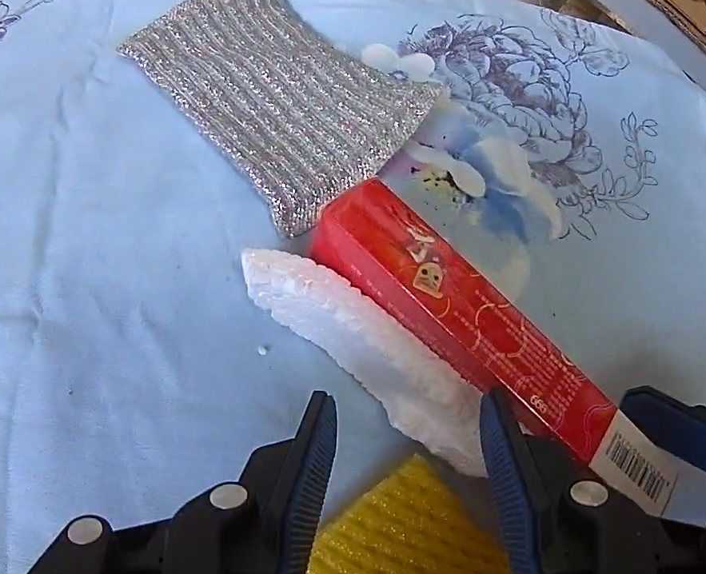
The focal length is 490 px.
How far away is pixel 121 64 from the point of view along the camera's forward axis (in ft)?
0.629

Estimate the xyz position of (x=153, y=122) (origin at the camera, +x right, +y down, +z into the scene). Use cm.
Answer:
(-8.3, -6.6, 18.3)

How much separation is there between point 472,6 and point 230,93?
0.517 feet

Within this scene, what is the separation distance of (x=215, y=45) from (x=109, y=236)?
0.096 metres

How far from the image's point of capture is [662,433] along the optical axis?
5.10 inches

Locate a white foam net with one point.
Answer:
[367,344]

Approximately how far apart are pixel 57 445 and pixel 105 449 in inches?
0.65

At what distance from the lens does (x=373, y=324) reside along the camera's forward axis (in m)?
0.135

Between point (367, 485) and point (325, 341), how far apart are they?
0.153 feet

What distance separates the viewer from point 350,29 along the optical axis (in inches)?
8.97

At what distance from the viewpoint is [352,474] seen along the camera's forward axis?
0.144 meters

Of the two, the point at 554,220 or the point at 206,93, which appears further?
the point at 554,220

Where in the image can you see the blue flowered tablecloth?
[14, 234]

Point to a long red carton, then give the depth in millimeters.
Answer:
[462,325], 128 millimeters

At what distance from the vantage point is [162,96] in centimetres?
18.9

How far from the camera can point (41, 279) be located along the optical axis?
0.147 meters

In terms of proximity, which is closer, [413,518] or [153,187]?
[413,518]

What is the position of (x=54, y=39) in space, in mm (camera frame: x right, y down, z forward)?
(-150, -118, 187)

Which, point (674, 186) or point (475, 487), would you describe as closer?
point (475, 487)

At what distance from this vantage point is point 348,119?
19.0 centimetres

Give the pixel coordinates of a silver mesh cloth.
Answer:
(278,97)
